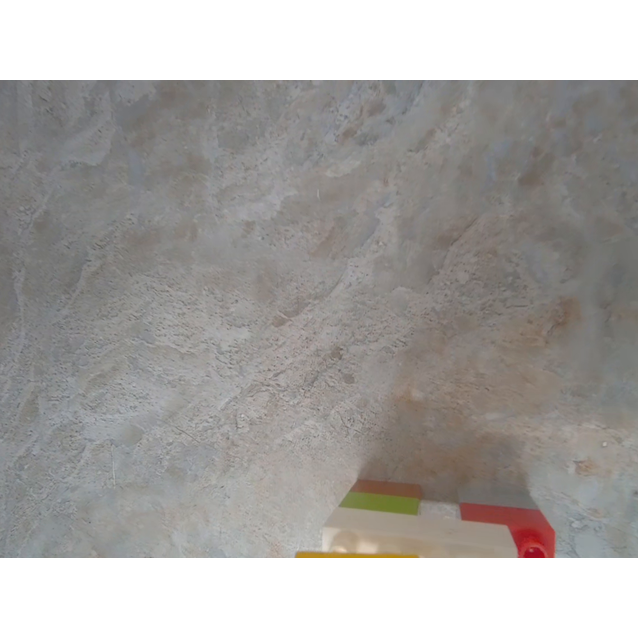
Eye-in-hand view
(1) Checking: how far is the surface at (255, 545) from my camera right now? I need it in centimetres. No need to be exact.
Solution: 20 centimetres
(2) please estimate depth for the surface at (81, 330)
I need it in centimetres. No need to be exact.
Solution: 25 centimetres
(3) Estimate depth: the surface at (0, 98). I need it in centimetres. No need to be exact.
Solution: 28 centimetres
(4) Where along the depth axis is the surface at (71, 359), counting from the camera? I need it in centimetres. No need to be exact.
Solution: 25 centimetres
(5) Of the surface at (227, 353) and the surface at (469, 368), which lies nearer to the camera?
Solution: The surface at (469, 368)
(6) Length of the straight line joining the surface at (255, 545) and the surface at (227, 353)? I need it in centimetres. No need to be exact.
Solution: 10 centimetres
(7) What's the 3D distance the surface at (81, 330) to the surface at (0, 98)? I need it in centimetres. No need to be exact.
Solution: 16 centimetres
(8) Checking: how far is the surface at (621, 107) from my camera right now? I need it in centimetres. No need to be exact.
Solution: 16 centimetres
